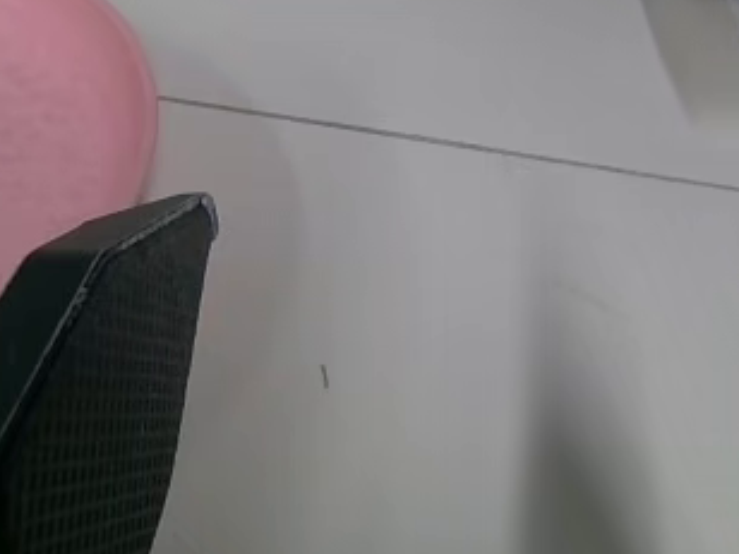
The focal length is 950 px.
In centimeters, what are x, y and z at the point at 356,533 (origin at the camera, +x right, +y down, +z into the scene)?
(-0.2, 3.9, 14.9)

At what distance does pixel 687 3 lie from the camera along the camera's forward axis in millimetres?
310

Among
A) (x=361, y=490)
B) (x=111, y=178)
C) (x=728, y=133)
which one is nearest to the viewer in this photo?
(x=361, y=490)

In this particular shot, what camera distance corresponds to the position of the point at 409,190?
217mm

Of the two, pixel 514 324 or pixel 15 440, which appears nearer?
pixel 15 440

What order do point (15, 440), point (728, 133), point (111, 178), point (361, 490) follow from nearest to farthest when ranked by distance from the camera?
point (15, 440) < point (361, 490) < point (111, 178) < point (728, 133)

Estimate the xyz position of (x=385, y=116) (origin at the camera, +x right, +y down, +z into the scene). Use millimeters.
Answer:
(4, -41, 240)

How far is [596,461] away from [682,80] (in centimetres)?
15.0

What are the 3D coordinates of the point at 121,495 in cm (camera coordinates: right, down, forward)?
(-1.9, 1.7, 7.7)

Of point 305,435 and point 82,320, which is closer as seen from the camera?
point 82,320

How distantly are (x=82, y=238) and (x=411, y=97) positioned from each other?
0.581 ft

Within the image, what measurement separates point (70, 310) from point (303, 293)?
11.7 centimetres

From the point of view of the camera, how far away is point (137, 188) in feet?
0.64

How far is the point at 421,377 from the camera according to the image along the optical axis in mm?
175

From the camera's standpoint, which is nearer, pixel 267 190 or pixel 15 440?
pixel 15 440

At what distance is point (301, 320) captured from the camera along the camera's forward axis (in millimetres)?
182

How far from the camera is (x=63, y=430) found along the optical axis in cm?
6.7

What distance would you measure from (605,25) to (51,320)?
256 millimetres

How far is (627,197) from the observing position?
0.23 m

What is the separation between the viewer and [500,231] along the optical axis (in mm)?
210

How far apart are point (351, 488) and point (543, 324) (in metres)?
0.06

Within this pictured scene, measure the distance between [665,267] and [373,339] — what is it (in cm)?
7.1

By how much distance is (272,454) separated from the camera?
0.16 meters
